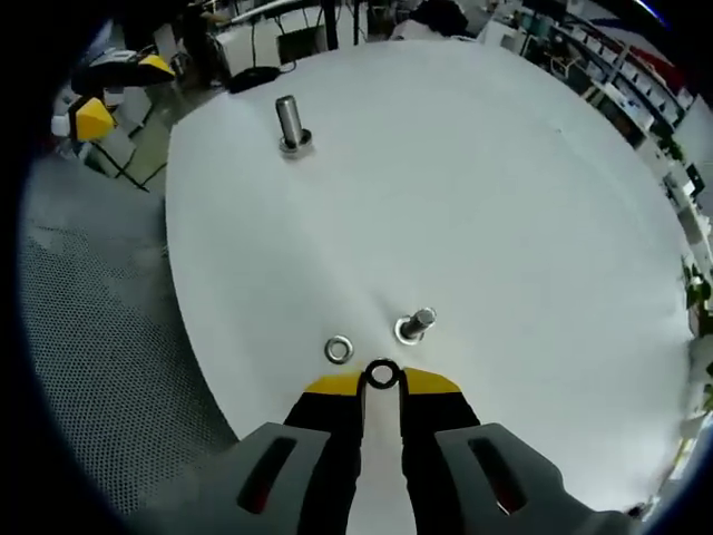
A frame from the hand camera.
Looking through the camera, the thin threaded stud at <414, 324> is about 11 centimetres away.
The white table at <468, 178> lies at roughly 21 centimetres from the camera.
The direct distance between the thin threaded stud at <414, 324> and the white table at <468, 178> works out to 17 centimetres.
In camera coordinates, the spot at <479, 309> has a depth of 16 centimetres.
The spot at <526, 287> lies at roughly 17 centimetres from the camera.
Seen from the camera, the spot at <261, 417> lies at a depth of 13 centimetres.
Between the spot at <253, 287> and the spot at <548, 210>, the one lying at greater depth is the spot at <548, 210>.
From where the picture was taken, the thick stud at <291, 120> is about 18 centimetres away.
